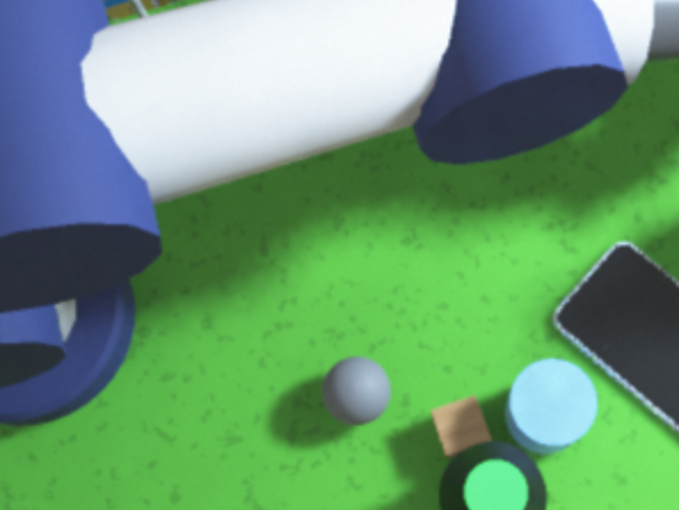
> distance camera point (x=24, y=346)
59.1 centimeters
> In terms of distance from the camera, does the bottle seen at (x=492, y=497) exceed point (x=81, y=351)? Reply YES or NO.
NO
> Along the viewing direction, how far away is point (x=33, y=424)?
72.7 centimeters
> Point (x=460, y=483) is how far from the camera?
56.6 centimeters
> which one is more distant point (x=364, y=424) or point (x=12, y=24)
point (x=364, y=424)
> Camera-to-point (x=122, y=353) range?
72.9 centimeters
